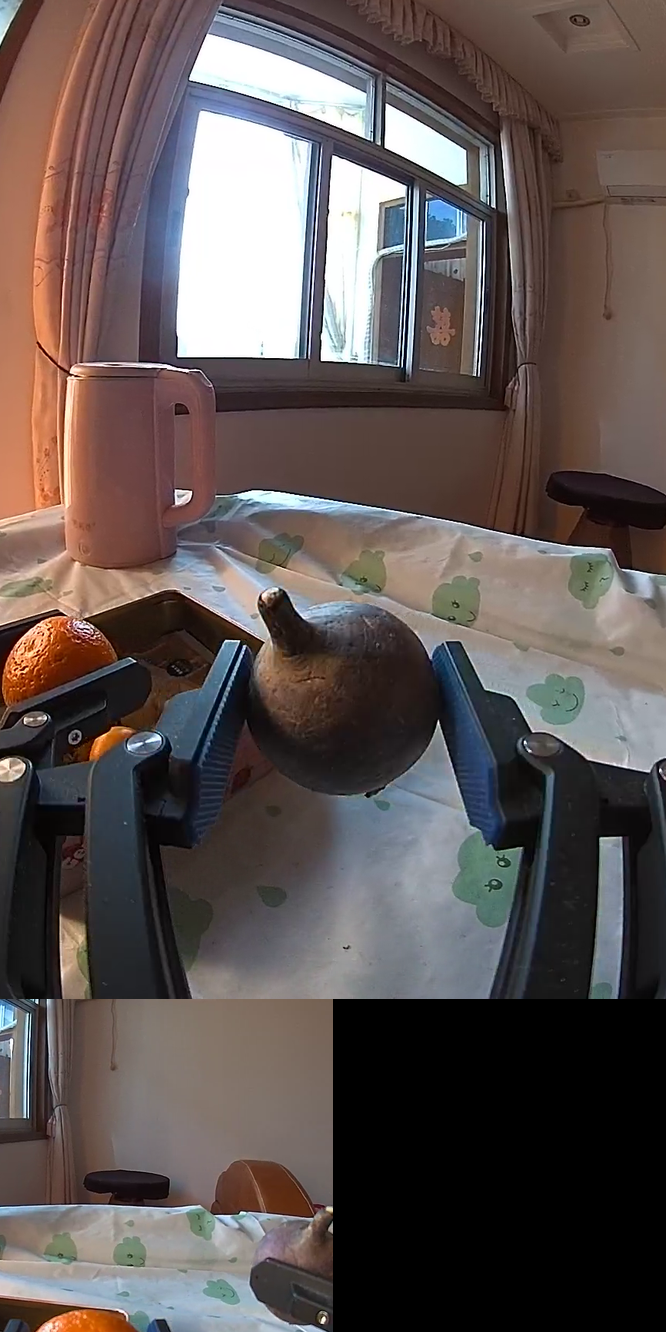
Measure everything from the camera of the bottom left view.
Between the stool located at <126, 1186> and the spot at <314, 1312>, the object deeper in the scene is the stool located at <126, 1186>.
The spot at <14, 1091> has a depth from the camera of 2.10 metres.
The camera is separated from the spot at <67, 1154> by 2.38 metres.
The distance from the stool located at <126, 1186> to the spot at <67, 1154> is 0.59 metres.
Of the two, the spot at <57, 1048> and the spot at <148, 1118>, the farther is the spot at <148, 1118>.
